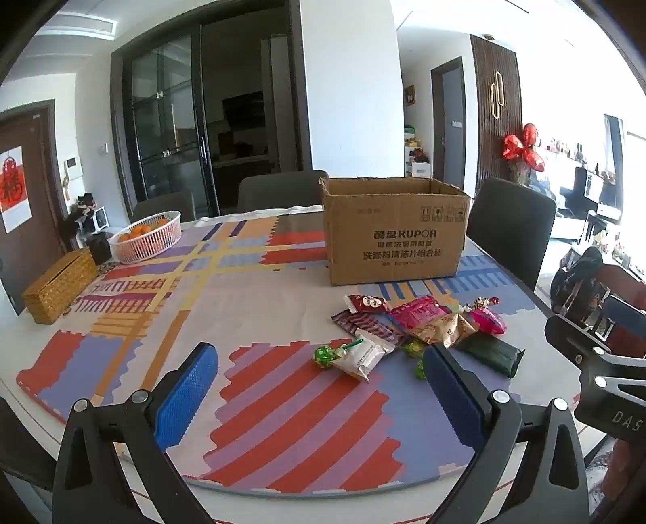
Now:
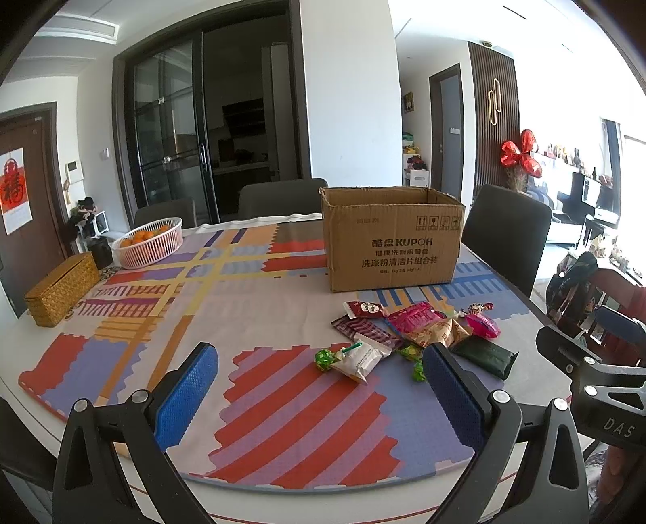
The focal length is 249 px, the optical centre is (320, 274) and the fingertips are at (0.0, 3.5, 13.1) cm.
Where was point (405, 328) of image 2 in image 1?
[408, 323]
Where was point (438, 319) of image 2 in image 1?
[442, 314]
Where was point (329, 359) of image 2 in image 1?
[329, 356]
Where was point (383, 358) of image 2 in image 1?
[385, 354]
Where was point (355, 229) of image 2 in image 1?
[356, 220]
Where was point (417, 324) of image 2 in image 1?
[421, 319]
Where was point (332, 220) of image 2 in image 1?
[332, 210]
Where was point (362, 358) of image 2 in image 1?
[364, 355]
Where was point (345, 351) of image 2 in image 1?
[346, 347]
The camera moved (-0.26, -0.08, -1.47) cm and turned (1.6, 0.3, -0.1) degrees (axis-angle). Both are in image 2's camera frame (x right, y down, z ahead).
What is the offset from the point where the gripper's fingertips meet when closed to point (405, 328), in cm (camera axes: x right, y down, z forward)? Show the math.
Same point in image 1: (408, 323)
Lens distortion: small
Without the rotation = (408, 323) rotated by (-1.6, -0.3, 0.1) degrees = (407, 330)
Disparity in x = 407 − 405 = 2 px, too small to triangulate
Depth by eye ≈ 32.2 cm
Right of the camera ≈ 11.7 cm
Down from the camera ≈ 7.5 cm
From the fingertips = (right, down, depth) − fingertips = (11.7, 7.5, 32.2) − (0.0, 3.5, 13.1) = (11.7, 4.0, 19.1) cm
Between the fingers? no
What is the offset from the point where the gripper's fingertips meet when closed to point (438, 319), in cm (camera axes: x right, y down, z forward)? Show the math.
Same point in image 1: (442, 314)
Lens distortion: small
Without the rotation = (442, 314) rotated by (-1.6, -0.3, 0.1) degrees = (441, 321)
Disparity in x = 441 − 438 = 3 px, too small to triangulate
Depth by eye ≈ 32.4 cm
Right of the camera ≈ 17.0 cm
Down from the camera ≈ 6.6 cm
From the fingertips = (right, down, depth) − fingertips = (17.0, 6.6, 32.4) − (0.0, 3.5, 13.1) = (17.0, 3.1, 19.3) cm
Between the fingers? no
